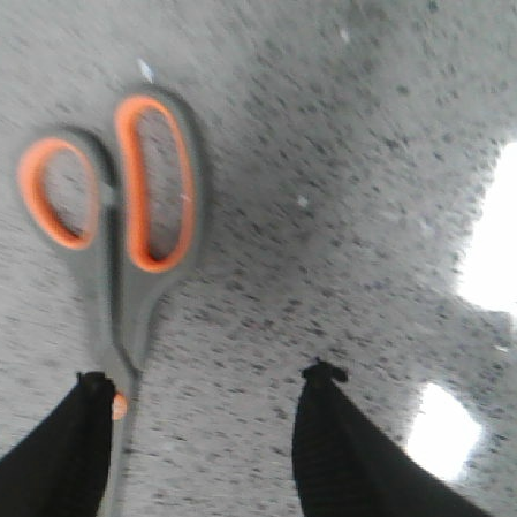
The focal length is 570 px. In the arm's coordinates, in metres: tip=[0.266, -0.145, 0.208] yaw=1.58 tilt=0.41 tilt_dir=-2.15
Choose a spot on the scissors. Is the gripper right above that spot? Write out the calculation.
Scissors: at (121, 279)
Spot straight below the gripper: (286, 317)
Gap right in the picture ≈ -0.061 m
Gap up in the picture ≈ 0.010 m
Picture right, in the arm's axes = (cos(yaw), sin(yaw)) = (cos(1.58), sin(1.58)) = (-0.009, 1.000)
Picture up, in the arm's axes = (-sin(yaw), cos(yaw)) = (-1.000, -0.009)
Move = gap right · picture right + gap up · picture up = -0.061 · (-0.009, 1.000) + 0.010 · (-1.000, -0.009) = (-0.009, -0.061) m
Goal = tip + move = (0.266, -0.145) + (-0.009, -0.061) = (0.257, -0.206) m
Distance to move = √((-0.009)² + (-0.061)²) = 0.062 m
Lined up (within 0.02 m)? 0.062 ≥ 0.02, so no
